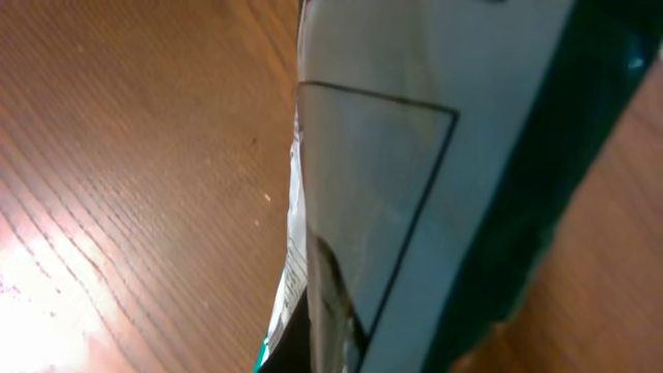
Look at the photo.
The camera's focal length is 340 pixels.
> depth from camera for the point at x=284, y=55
Depth: 0.236 meters.
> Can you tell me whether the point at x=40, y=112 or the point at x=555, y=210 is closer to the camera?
The point at x=40, y=112 is nearer the lens.
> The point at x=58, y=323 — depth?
Around 0.187 meters.
